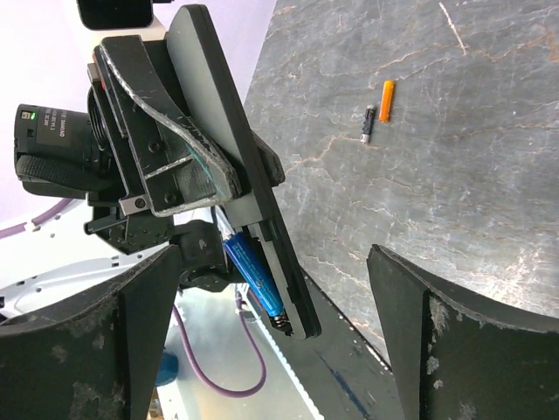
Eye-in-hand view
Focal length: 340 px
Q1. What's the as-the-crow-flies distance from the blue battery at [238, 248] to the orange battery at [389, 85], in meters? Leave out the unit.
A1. 0.291

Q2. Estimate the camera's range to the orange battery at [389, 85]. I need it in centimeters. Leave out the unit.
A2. 36.4

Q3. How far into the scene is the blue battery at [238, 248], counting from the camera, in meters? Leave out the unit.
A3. 0.156

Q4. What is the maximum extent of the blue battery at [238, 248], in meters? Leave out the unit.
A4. 0.042

